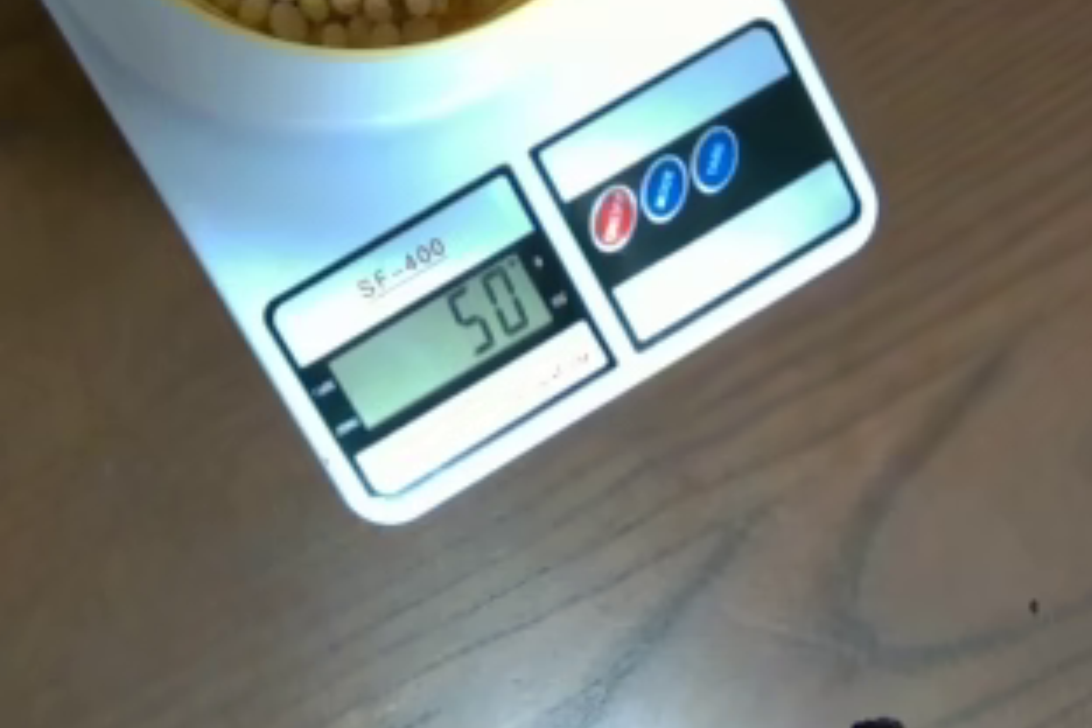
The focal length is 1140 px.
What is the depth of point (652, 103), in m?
0.270
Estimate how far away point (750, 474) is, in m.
0.295
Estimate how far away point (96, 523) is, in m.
0.282
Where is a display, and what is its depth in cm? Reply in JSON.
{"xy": [484, 313], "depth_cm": 27.1}
